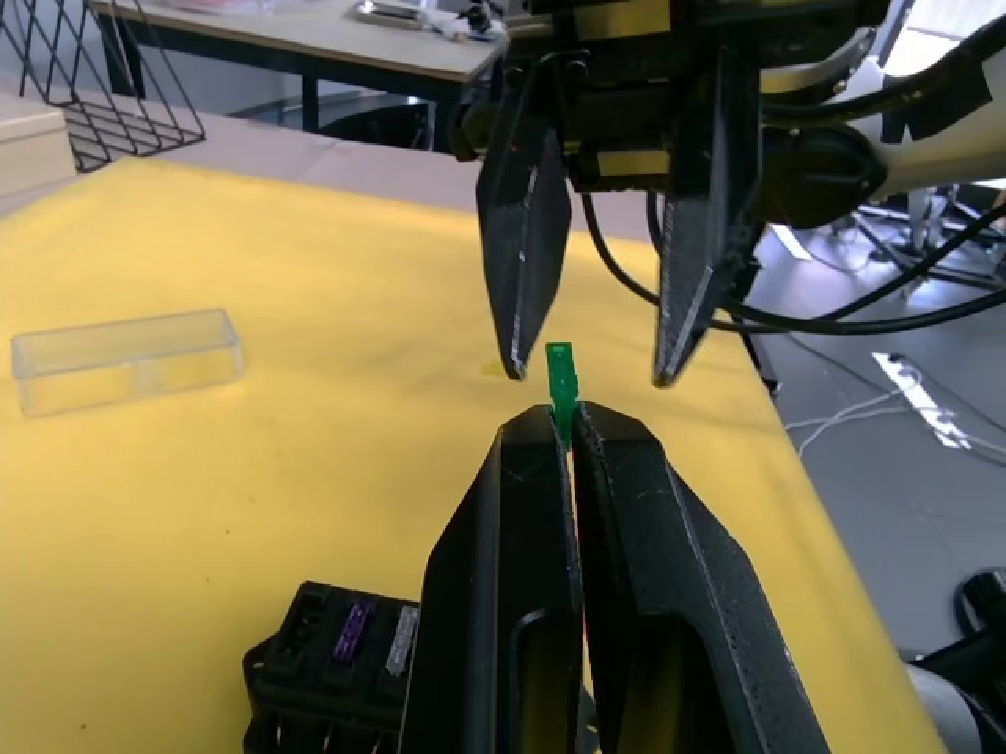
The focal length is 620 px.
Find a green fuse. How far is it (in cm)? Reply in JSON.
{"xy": [560, 377], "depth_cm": 9.6}
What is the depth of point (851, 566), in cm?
27.3
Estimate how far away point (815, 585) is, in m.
0.26
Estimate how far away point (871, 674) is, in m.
0.23
